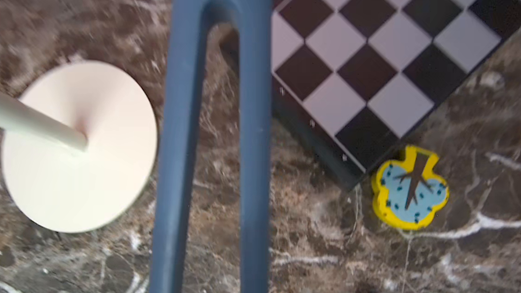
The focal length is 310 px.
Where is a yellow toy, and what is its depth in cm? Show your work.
Location: (411, 192)
Opposite edges: (383, 221), (437, 155)
Span in the image = √((437 - 383)² + (221 - 155)²) = 85 px
Actual span ≈ 5.9 cm
Distance = focal length · actual span / span in the image = 310 · 5.9 / 85 = 21.5 cm
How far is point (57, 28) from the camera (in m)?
0.291
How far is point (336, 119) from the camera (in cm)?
22.0
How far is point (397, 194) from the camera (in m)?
0.222
